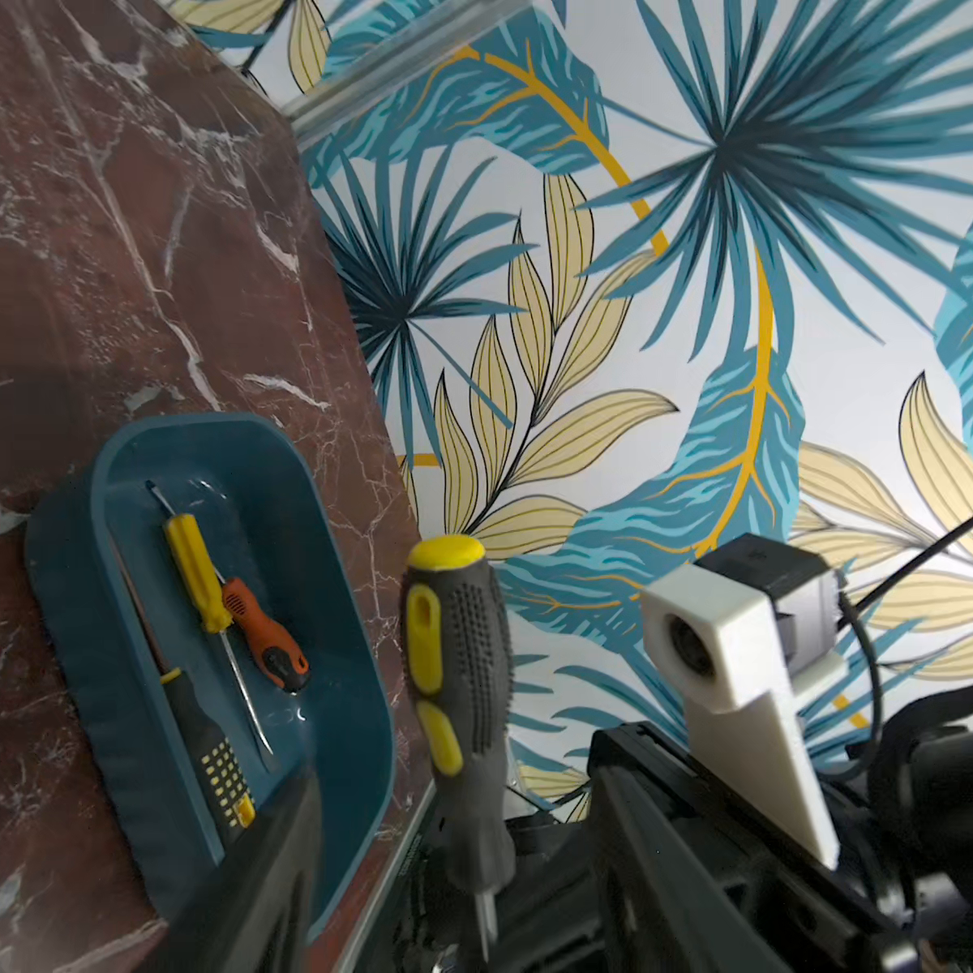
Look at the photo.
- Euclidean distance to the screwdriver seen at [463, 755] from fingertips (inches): 1.1
